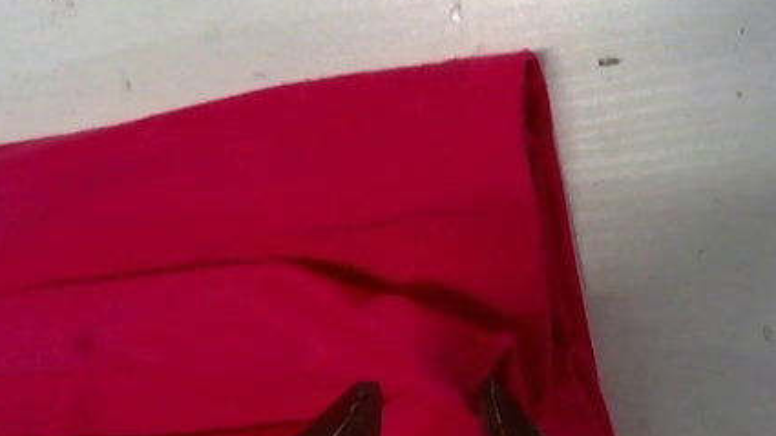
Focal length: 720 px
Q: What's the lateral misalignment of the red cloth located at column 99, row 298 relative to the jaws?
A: My estimate is 10.7cm left.
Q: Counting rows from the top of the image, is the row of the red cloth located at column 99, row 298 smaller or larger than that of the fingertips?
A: The row number is smaller for the red cloth located at column 99, row 298.
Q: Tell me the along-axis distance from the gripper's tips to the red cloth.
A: That'd be 6.3cm.
